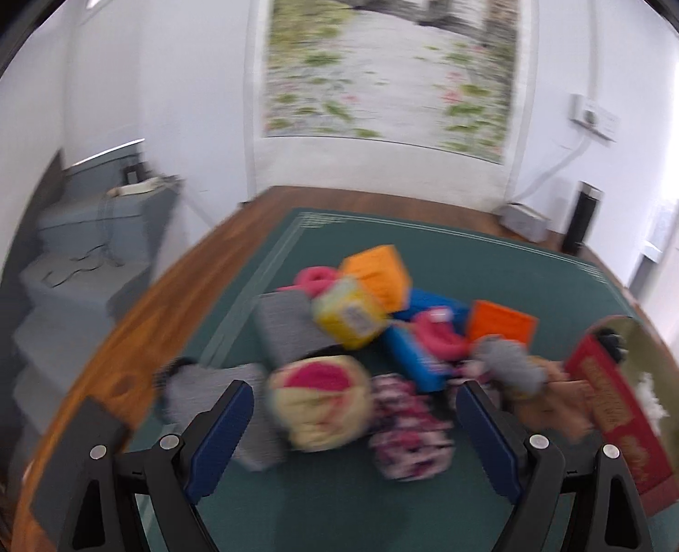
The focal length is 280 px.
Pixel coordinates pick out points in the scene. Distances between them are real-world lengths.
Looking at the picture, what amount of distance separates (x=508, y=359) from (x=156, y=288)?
1.423ft

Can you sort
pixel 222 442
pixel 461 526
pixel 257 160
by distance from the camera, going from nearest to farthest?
1. pixel 222 442
2. pixel 461 526
3. pixel 257 160

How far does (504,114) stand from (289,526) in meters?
0.855

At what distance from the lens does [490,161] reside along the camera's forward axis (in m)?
0.630

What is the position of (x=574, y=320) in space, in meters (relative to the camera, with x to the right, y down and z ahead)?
(0.366, 0.059, 0.323)

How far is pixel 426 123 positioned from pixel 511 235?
349mm

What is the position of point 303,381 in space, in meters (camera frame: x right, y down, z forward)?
(-0.023, 0.066, 0.168)

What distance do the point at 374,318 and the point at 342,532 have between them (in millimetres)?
173

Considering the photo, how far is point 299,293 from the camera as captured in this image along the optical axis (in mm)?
260

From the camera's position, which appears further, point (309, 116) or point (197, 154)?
point (197, 154)

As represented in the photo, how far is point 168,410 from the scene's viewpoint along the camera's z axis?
16.4cm

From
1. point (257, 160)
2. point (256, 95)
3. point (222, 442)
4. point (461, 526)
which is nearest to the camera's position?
point (222, 442)

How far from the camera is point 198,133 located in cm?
72.2

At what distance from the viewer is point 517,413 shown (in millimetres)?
188

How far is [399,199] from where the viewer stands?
702mm

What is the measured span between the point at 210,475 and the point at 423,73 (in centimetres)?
78.9

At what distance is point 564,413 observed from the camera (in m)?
0.143

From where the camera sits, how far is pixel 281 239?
1.540 ft

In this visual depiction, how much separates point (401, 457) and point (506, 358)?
10.9cm

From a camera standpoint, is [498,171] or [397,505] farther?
[498,171]

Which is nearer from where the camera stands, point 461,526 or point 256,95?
point 461,526

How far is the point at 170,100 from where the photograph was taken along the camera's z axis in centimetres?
66.7

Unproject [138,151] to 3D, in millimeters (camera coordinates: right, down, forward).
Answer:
(-756, -489, 792)
